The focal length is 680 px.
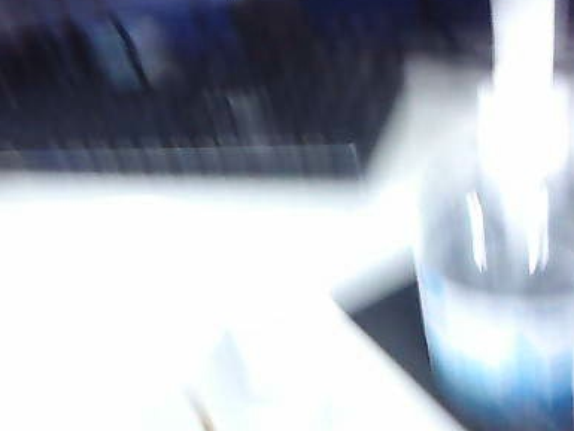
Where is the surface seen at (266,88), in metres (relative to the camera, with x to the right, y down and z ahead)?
(-0.015, -0.088, 0.473)

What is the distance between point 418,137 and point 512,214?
0.735ft

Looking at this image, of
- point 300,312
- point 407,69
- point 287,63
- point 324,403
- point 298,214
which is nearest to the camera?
point 324,403

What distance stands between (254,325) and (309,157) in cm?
12.7

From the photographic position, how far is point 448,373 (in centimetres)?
29.6

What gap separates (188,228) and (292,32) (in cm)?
18.9

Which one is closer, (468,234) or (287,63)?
(468,234)

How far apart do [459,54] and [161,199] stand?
260 mm

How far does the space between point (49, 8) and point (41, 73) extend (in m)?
0.092

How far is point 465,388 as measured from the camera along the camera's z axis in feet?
0.947

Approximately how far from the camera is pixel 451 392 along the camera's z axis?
0.294 metres

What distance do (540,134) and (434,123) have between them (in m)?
0.243

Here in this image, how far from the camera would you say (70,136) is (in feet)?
1.652

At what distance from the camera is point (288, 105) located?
0.448 meters

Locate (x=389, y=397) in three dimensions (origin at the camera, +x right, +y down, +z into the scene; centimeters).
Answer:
(4.5, 8.0, 29.9)

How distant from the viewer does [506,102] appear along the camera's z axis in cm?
23.6

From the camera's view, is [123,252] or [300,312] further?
[123,252]

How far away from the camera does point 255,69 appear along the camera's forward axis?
0.498 meters

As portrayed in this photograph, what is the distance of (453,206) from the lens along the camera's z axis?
259mm

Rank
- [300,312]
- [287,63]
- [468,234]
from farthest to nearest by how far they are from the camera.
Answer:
1. [287,63]
2. [300,312]
3. [468,234]

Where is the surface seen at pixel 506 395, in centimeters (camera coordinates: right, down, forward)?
(8.8, 7.3, 27.8)

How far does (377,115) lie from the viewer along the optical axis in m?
0.453
